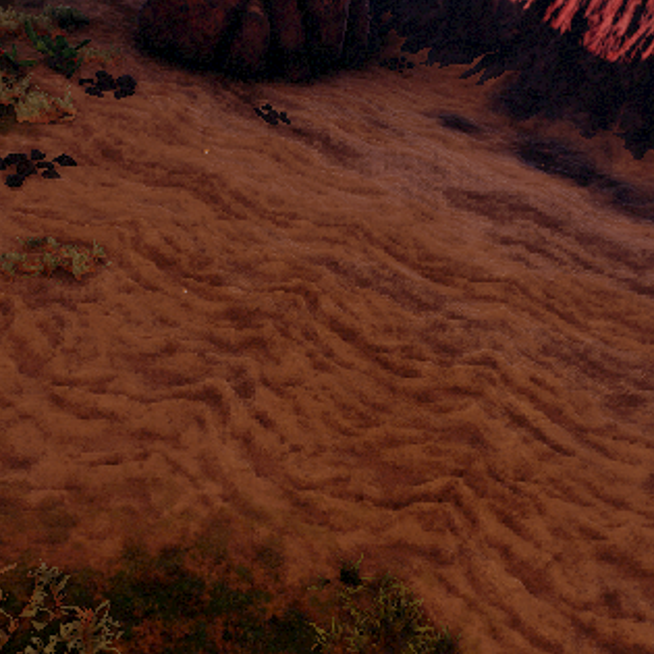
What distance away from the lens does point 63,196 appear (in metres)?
5.21

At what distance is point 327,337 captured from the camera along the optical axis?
4353 millimetres

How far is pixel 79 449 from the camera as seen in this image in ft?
10.3

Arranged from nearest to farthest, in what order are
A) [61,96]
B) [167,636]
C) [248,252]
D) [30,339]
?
[167,636] < [30,339] < [248,252] < [61,96]

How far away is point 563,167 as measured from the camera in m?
8.84

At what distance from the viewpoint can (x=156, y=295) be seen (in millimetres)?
4351

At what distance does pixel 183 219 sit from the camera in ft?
17.5

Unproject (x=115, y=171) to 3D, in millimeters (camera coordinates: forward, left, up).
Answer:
(5806, 1828, 1303)

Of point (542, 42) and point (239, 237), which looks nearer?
point (239, 237)

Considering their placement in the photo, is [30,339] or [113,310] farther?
[113,310]

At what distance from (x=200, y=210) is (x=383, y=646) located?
3877 millimetres

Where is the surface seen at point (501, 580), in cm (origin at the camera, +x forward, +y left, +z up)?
(299, -80, -118)

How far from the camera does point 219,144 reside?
22.8 feet

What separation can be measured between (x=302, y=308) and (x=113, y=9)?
828cm

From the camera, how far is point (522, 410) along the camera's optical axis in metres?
4.16

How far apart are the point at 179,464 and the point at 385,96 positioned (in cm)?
789

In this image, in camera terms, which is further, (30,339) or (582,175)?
(582,175)

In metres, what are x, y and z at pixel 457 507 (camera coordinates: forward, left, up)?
(3.36, -0.67, -0.94)

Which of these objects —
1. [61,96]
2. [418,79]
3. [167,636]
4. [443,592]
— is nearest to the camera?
[167,636]

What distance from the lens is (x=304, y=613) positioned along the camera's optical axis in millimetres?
2631

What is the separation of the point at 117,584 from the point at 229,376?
1502 millimetres

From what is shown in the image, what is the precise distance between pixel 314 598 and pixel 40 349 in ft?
6.82

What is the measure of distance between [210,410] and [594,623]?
7.03 feet
